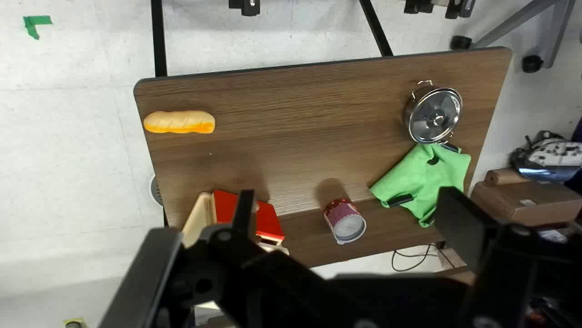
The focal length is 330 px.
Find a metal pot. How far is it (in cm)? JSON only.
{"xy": [435, 104], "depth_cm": 57.4}
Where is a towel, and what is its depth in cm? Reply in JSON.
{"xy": [415, 178], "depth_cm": 66.0}
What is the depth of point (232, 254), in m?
0.103
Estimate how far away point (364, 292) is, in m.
0.088
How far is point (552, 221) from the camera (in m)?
1.470
